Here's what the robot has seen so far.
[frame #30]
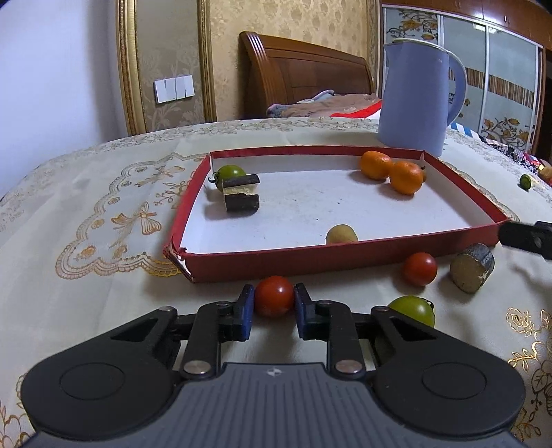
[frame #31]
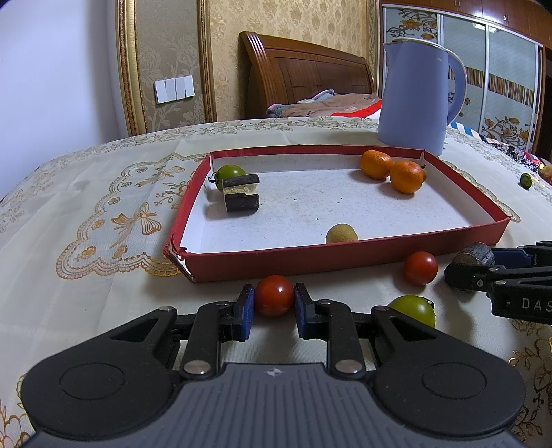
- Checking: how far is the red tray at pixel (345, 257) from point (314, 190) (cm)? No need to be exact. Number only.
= 13
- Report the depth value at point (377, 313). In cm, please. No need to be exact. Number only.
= 9
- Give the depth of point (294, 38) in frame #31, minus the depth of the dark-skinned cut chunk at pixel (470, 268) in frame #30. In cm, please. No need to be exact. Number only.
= 117
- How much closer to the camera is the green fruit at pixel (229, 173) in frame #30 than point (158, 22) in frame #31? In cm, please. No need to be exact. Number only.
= 38
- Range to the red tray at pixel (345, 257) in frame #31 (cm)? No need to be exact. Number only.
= 18
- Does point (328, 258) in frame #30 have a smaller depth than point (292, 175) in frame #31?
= Yes
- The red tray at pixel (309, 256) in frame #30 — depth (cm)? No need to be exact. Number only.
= 17
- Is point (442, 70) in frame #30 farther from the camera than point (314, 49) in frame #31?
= No
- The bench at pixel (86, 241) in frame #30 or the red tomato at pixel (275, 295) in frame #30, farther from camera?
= bench
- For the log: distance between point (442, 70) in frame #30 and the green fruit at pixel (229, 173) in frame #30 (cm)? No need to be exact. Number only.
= 46
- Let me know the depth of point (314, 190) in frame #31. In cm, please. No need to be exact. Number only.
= 29
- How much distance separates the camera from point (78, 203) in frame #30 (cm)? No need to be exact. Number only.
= 29
